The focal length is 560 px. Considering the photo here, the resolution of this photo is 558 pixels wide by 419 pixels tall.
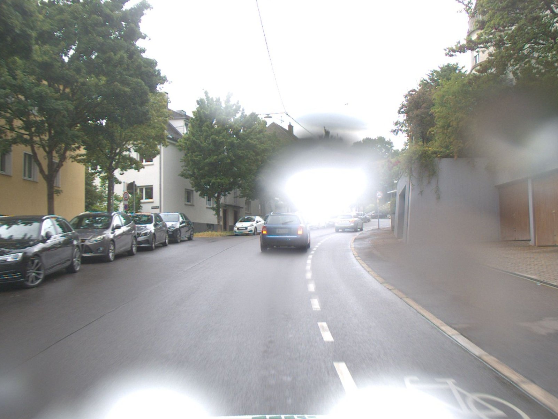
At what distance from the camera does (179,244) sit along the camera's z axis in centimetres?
2540

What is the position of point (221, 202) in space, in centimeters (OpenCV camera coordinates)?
(-456, -51, 4448)

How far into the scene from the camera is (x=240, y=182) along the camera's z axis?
4665 cm

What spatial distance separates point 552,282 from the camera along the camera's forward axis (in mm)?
10781

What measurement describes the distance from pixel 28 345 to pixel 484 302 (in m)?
6.66

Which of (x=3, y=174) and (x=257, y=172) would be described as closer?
(x=3, y=174)

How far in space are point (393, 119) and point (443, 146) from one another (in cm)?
572

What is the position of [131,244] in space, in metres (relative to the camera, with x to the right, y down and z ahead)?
(-5.10, 1.14, 19.33)

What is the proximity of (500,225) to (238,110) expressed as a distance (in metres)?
26.4

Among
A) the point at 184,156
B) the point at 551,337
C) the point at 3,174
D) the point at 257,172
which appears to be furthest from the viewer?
the point at 257,172

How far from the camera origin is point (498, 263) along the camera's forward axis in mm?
14203

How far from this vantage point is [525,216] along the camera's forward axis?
2125 centimetres

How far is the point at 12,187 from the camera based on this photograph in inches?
882

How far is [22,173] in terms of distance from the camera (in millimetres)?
23195

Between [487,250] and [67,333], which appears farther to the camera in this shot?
[487,250]

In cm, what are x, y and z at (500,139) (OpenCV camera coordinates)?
(921, -279, 2361)

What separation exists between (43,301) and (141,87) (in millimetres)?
10204

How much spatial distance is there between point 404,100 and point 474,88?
17.0ft

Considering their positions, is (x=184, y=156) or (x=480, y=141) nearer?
(x=480, y=141)

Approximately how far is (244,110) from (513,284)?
1368 inches

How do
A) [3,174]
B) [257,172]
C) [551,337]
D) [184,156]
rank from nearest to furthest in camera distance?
[551,337], [3,174], [184,156], [257,172]

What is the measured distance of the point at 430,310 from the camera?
8.26 m

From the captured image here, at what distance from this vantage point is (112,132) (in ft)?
74.8
